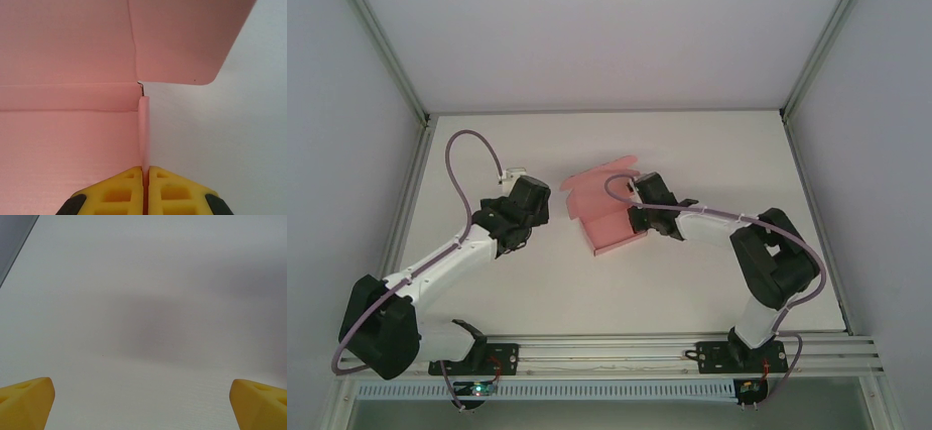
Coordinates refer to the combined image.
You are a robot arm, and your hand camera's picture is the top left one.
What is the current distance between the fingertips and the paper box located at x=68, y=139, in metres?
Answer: 0.07 m
